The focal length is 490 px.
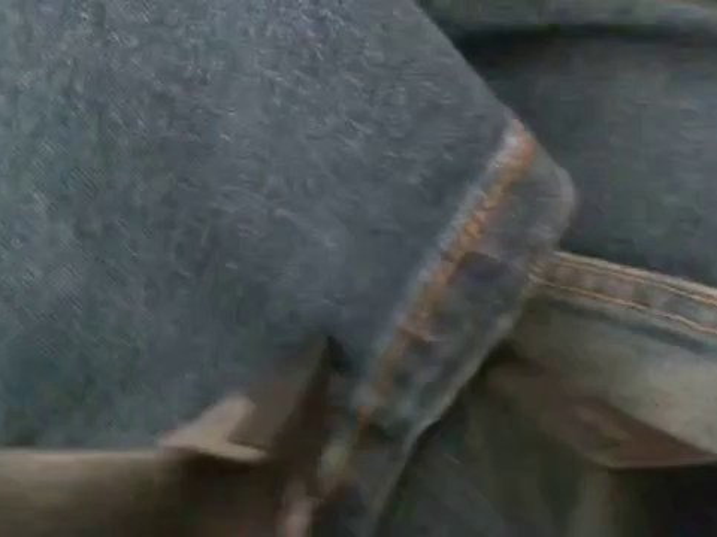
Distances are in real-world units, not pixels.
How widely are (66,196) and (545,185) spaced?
0.111m

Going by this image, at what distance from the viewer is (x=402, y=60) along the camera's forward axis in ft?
0.318

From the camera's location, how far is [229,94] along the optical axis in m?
0.108

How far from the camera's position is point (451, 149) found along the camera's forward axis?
9.4 cm

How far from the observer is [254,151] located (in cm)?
10.6

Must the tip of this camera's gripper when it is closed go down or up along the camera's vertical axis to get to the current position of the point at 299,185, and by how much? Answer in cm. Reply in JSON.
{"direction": "up", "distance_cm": 3.7}

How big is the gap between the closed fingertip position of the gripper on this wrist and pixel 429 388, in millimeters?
14

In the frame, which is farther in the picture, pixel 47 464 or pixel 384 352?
pixel 384 352

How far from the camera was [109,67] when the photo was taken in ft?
0.376

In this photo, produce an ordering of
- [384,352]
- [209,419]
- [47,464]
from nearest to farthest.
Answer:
1. [47,464]
2. [209,419]
3. [384,352]

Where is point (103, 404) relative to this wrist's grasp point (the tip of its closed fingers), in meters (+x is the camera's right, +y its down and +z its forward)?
(-0.071, 0.014, 0.008)

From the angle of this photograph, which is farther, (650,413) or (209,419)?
(650,413)

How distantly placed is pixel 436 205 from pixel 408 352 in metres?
0.029

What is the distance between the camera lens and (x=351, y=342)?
0.322 ft

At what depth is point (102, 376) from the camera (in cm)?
11.7

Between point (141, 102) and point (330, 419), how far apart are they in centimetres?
8.5

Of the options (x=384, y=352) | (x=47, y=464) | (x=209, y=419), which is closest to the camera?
(x=47, y=464)

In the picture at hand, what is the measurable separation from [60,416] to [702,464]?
0.133m

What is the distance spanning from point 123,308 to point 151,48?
0.202 ft

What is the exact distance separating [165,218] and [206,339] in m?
0.030

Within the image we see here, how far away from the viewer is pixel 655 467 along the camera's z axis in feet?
0.156

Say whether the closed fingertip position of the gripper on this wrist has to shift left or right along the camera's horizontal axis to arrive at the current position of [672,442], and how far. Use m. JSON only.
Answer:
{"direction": "right", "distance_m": 0.030}

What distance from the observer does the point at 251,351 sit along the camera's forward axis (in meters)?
0.107

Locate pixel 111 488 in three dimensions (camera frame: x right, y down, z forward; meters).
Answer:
(-0.019, 0.017, 0.036)

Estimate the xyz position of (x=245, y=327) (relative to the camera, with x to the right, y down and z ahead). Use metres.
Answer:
(-0.025, 0.013, 0.107)

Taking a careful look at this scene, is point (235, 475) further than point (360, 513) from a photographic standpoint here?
No

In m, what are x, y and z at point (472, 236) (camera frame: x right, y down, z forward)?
(0.022, -0.006, 0.092)
